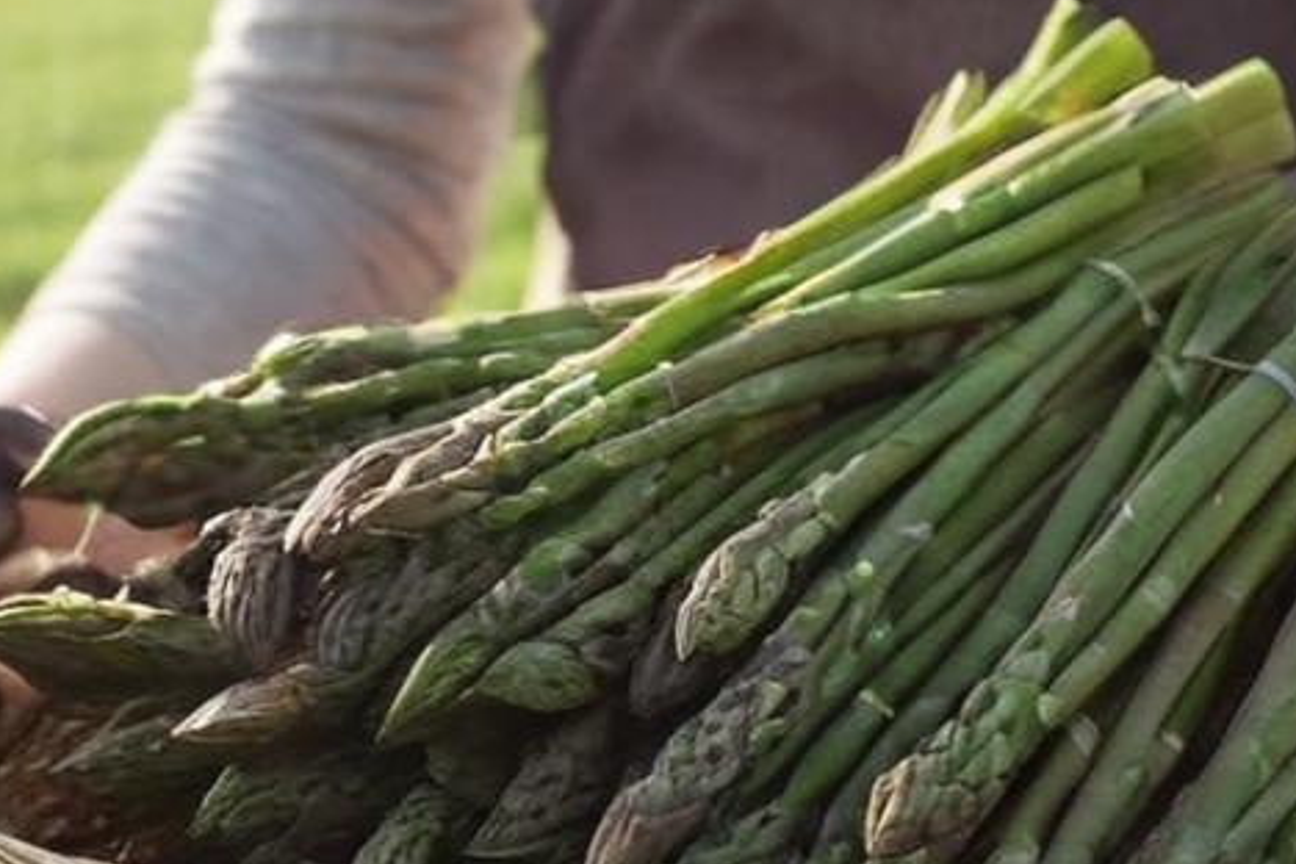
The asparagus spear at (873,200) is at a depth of 4 feet.
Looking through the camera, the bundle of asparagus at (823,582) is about 4 feet away.
